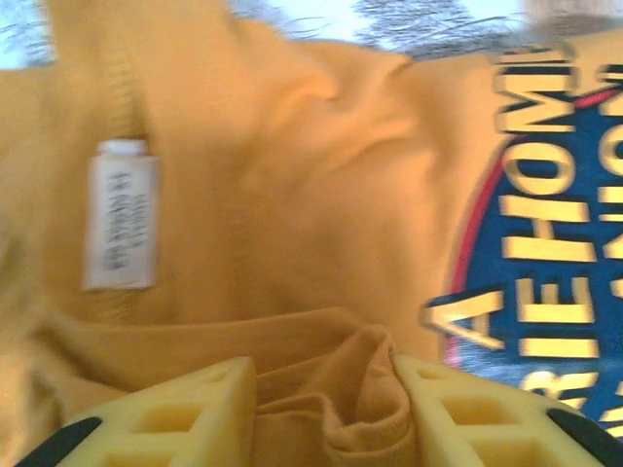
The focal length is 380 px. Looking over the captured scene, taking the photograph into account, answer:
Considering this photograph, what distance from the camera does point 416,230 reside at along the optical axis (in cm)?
11.6

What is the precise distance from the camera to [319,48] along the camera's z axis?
14.0cm

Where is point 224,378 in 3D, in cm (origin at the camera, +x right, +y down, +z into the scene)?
(-1.9, 3.0, 7.8)

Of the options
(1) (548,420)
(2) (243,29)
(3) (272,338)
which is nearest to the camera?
(1) (548,420)

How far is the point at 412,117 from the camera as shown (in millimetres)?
133

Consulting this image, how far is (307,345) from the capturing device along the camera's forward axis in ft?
0.356

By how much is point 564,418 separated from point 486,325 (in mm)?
52

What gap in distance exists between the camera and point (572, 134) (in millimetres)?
124

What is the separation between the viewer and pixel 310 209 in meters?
0.122

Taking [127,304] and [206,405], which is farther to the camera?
[127,304]

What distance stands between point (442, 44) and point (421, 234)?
3.60 inches

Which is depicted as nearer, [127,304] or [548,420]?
[548,420]

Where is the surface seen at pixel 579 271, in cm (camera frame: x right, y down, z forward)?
(8.3, 1.2, 11.8)

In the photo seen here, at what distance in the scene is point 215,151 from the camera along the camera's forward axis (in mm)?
122

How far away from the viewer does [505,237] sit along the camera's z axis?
11.7 cm

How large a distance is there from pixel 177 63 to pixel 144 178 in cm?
3.9

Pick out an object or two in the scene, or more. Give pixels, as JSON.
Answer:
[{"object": "small white label", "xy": [122, 215]}]

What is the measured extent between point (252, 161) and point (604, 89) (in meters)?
0.119
